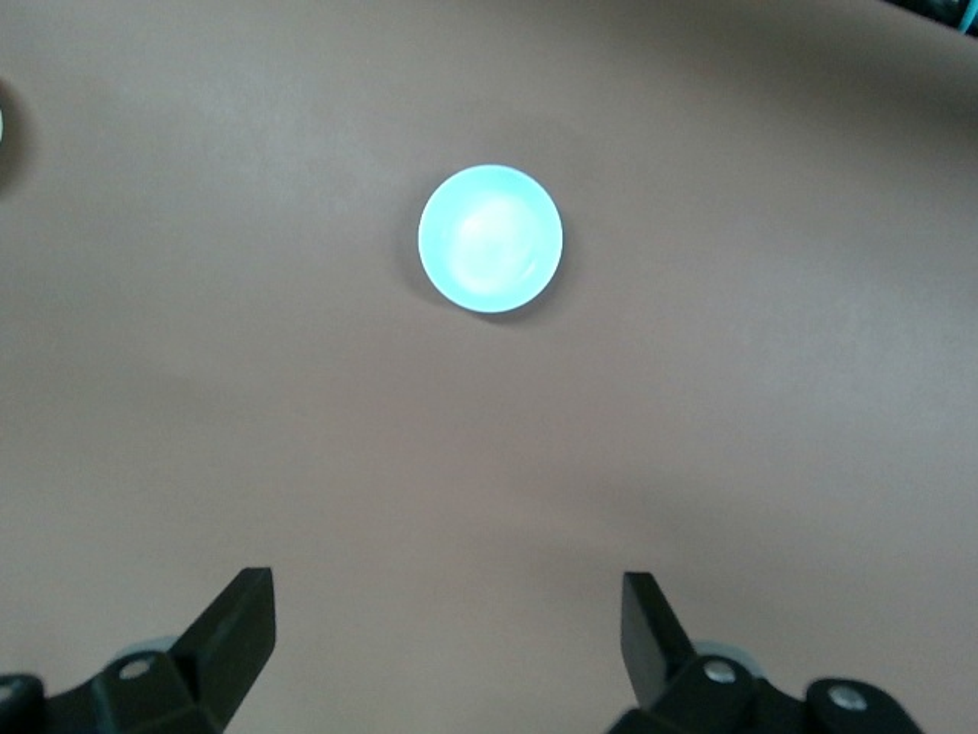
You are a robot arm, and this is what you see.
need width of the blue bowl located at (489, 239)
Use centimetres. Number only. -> 12.4
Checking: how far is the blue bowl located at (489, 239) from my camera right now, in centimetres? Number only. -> 53.0
